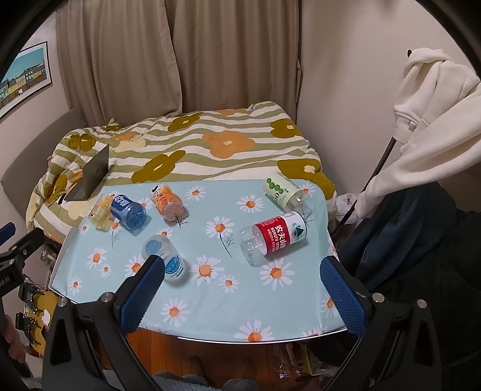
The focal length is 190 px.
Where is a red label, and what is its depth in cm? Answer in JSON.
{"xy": [274, 231], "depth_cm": 32.3}
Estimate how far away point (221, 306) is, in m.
0.285
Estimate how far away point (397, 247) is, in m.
0.216
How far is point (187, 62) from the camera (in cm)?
109.7
